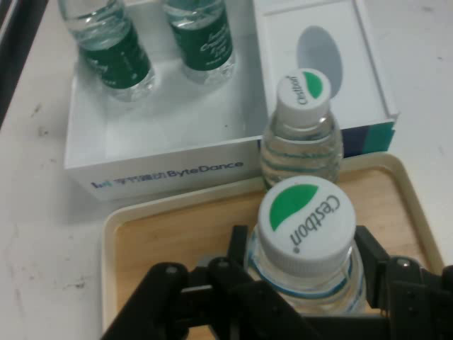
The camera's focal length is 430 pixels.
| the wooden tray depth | 17 in |
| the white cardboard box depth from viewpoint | 19 in |
